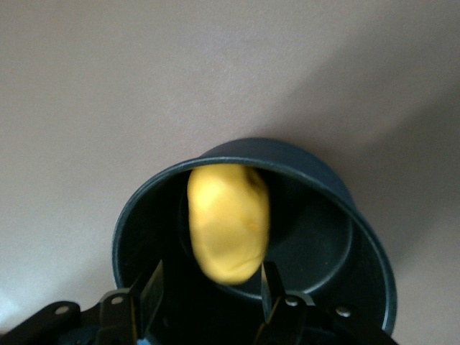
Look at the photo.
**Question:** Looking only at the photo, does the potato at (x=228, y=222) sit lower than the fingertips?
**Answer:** no

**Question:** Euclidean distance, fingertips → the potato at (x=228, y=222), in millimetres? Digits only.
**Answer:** 32

